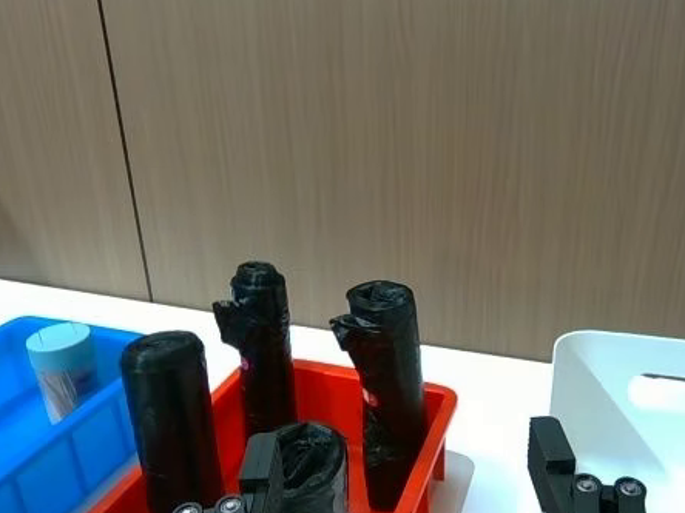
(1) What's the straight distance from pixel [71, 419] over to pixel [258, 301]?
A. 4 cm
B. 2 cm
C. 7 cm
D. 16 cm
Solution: D
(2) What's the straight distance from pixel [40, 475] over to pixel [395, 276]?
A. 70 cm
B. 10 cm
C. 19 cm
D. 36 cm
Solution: D
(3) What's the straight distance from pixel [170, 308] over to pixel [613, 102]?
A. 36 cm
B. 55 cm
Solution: B
